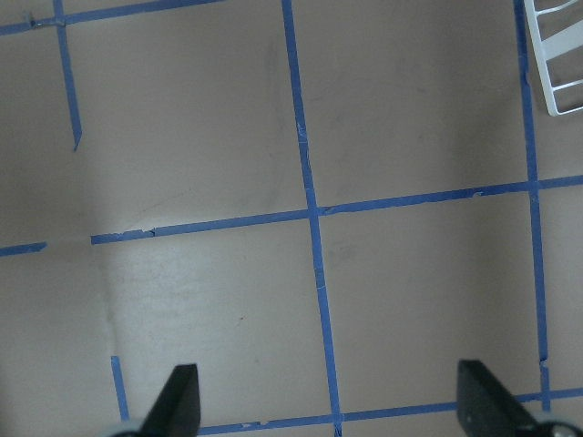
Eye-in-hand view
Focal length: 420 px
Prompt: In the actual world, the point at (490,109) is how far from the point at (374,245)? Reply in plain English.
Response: The segment joining the point at (490,109) and the point at (374,245) has a length of 18.9 cm.

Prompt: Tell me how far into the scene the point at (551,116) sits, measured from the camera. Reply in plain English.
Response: The depth of the point at (551,116) is 44.7 cm.

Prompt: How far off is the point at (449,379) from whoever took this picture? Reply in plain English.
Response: From the viewpoint of this photo, the point at (449,379) is 48.1 cm away.

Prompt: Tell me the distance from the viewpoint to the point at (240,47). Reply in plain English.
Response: From where the picture was taken, the point at (240,47) is about 44.9 cm away.

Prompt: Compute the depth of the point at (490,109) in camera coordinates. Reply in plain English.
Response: Seen from the camera, the point at (490,109) lies at a depth of 44.8 cm.

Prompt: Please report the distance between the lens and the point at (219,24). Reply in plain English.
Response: The depth of the point at (219,24) is 44.7 cm.

